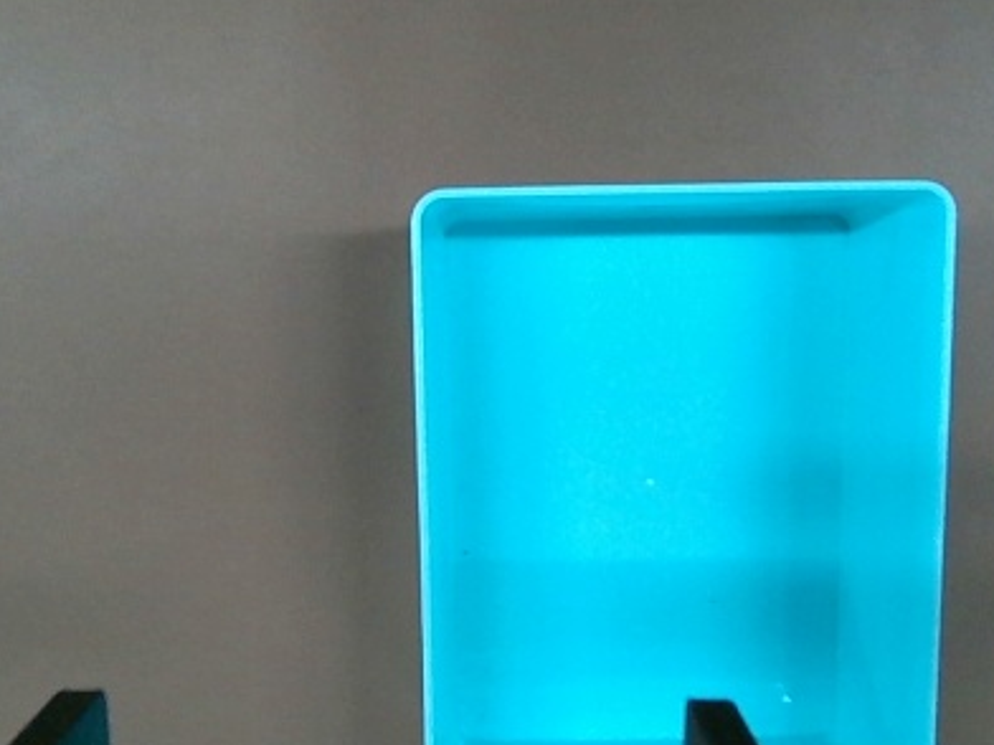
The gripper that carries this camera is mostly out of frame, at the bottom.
Input: Does the turquoise bin seen at (680, 383) lie closer than 1 meter to the tips of the claw? Yes or no?
Output: Yes.
